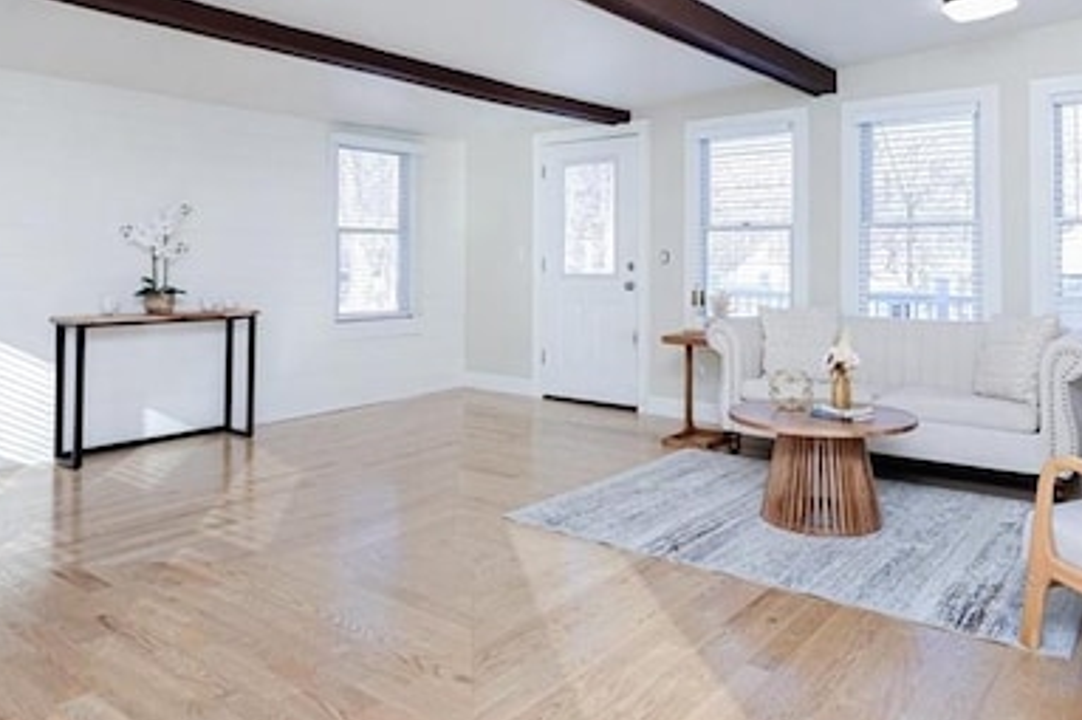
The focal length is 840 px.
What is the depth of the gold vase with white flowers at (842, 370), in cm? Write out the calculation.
Endpoints: (842, 331), (842, 410)
Physical span ≈ 34.3 cm
Span in the image = 410 - 331 = 79 px
Distance = focal length * physical span / span in the image = 840 * 34.3 / 79 = 364.7 cm
